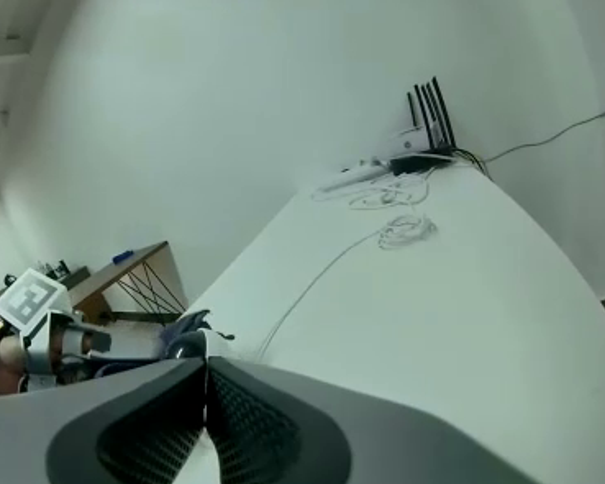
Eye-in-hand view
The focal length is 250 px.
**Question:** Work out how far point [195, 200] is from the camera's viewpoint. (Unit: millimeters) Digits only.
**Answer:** 1183

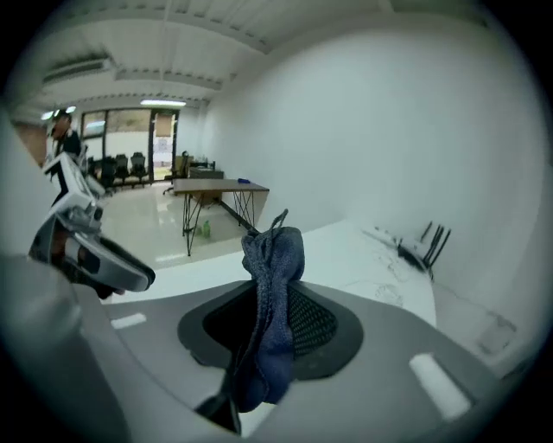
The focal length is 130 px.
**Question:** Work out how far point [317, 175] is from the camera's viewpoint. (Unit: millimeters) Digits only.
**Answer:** 1009

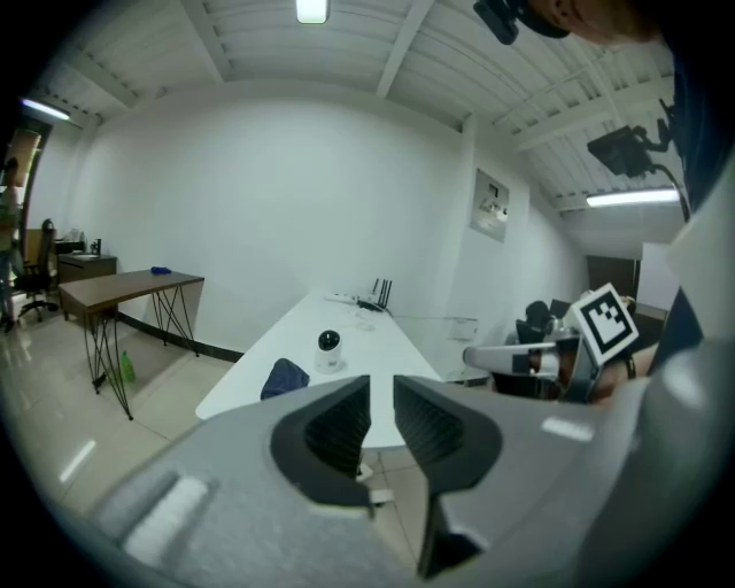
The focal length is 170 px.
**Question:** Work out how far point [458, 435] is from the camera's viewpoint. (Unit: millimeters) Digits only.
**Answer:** 56

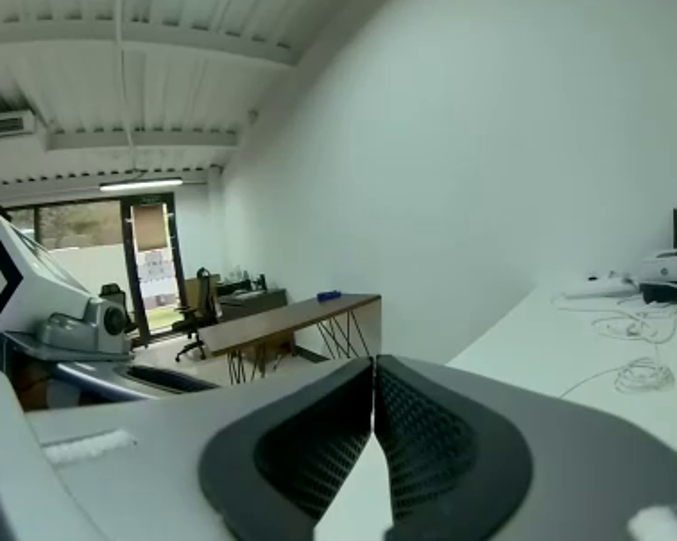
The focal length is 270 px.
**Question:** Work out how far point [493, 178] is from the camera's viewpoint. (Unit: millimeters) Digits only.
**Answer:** 902

